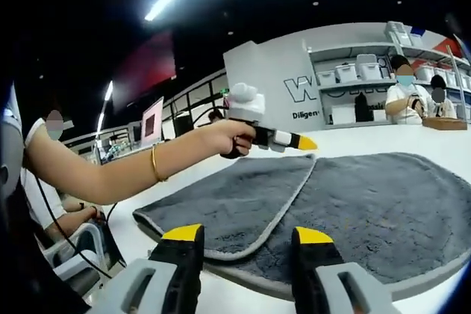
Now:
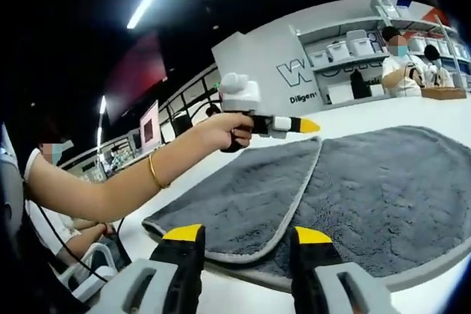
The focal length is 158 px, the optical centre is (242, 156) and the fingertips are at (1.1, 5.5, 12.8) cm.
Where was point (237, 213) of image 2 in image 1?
[226, 215]
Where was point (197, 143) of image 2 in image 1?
[200, 144]
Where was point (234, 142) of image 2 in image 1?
[235, 149]
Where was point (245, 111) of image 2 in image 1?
[250, 121]
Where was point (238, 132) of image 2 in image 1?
[240, 140]
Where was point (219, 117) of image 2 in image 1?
[224, 123]
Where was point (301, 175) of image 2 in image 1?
[291, 188]
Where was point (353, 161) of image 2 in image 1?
[343, 180]
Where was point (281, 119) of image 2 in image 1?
[282, 134]
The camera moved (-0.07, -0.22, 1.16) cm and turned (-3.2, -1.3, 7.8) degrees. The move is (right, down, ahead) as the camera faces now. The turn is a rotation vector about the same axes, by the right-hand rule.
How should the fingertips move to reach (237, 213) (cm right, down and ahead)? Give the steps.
In image 1: (226, 215)
Lens distortion: small
With the camera's turn undone = (226, 215) rotated by (3.2, 1.3, -7.8) degrees = (237, 206)
Parallax in y = 206 − 213 = -7 px, too small to triangulate
Estimated depth ≈ 16.8 cm
Right of the camera ≈ -0.6 cm
Down from the camera ≈ 6.3 cm
Offset = (right, down, depth) − fingertips = (-0.6, 6.3, 16.8) − (1.1, 5.5, 12.8) = (-1.7, 0.8, 4.0) cm
Between the fingers? no
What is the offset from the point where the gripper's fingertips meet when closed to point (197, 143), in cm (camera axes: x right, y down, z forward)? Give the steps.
In image 1: (200, 144)
Lens distortion: small
With the camera's turn undone = (200, 144) rotated by (3.2, 1.3, -7.8) degrees = (202, 141)
Parallax in x = 202 − 197 = 5 px, too small to triangulate
Estimated depth ≈ 23.8 cm
Right of the camera ≈ -7.0 cm
Down from the camera ≈ -2.0 cm
Offset = (right, down, depth) − fingertips = (-7.0, -2.0, 23.8) − (1.1, 5.5, 12.8) = (-8.1, -7.5, 11.0) cm
Between the fingers? no
